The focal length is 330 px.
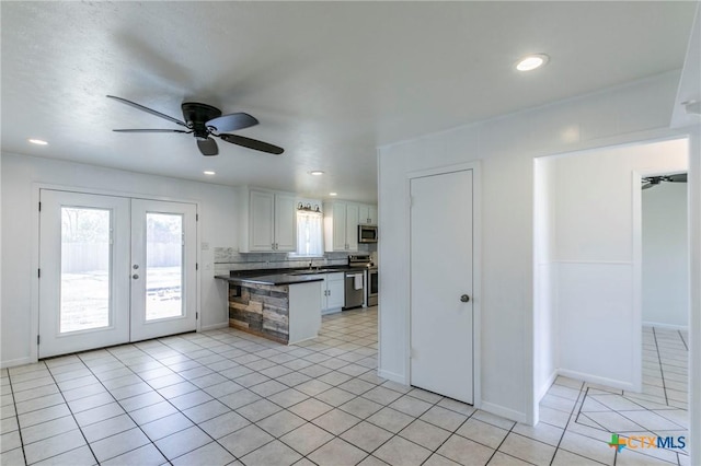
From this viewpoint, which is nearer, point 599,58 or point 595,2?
point 595,2

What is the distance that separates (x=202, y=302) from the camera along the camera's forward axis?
552cm

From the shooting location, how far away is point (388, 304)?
3516mm

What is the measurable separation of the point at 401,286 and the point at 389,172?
120 cm

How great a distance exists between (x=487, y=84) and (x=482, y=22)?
68 cm

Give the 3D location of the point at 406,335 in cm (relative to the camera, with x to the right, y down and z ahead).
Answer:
(57, 103, 334)

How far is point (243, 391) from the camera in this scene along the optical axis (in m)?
3.21

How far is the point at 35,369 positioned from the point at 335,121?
4.36 metres

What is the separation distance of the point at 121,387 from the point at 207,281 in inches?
96.1

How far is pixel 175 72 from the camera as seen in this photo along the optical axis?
2.01m

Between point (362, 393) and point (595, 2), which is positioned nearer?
point (595, 2)

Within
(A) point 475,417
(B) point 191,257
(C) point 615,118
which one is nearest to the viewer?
(C) point 615,118

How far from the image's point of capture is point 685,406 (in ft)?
9.17

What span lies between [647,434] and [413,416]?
1.67m

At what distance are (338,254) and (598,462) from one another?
247 inches

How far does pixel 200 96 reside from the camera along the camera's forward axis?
2.35 m

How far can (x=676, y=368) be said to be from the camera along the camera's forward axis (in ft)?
12.1

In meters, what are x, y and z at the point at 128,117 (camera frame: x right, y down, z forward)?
(-1.81, -0.94, 2.71)

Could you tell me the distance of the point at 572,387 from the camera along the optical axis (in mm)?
3244

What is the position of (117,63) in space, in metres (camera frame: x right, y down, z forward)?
(-1.34, -0.97, 1.92)

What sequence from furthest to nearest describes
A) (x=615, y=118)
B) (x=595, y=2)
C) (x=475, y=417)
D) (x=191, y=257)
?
(x=191, y=257) > (x=475, y=417) > (x=615, y=118) > (x=595, y=2)

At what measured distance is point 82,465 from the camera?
6.95 feet
